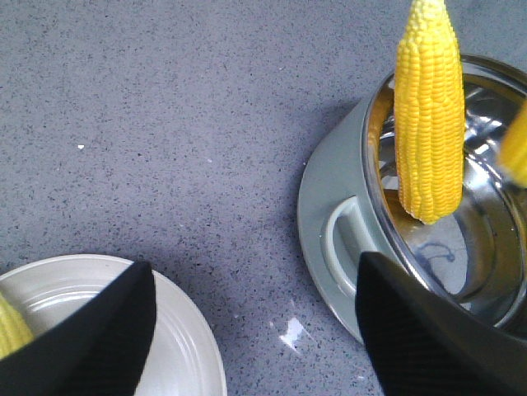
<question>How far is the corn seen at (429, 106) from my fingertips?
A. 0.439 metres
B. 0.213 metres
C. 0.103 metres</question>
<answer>B.</answer>
